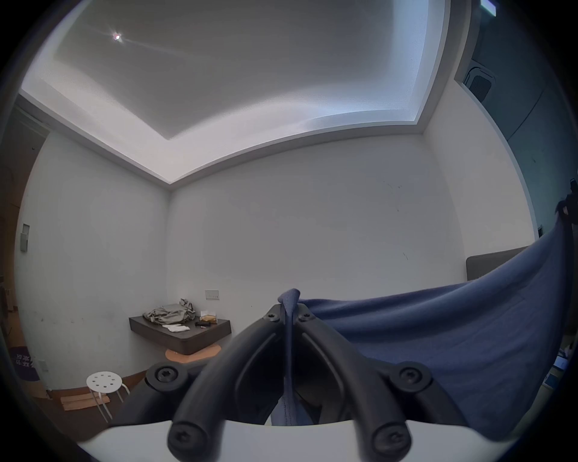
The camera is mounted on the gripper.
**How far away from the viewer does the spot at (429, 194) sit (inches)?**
Estimated at 48.0 inches.

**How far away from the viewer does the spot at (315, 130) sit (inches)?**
Estimated at 56.9 inches.

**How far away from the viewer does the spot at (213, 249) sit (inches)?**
Estimated at 64.3 inches.

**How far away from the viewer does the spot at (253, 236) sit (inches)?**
Estimated at 61.1 inches.

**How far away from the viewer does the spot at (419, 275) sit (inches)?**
Estimated at 44.4 inches.

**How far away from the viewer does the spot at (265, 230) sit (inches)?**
Estimated at 60.3 inches.

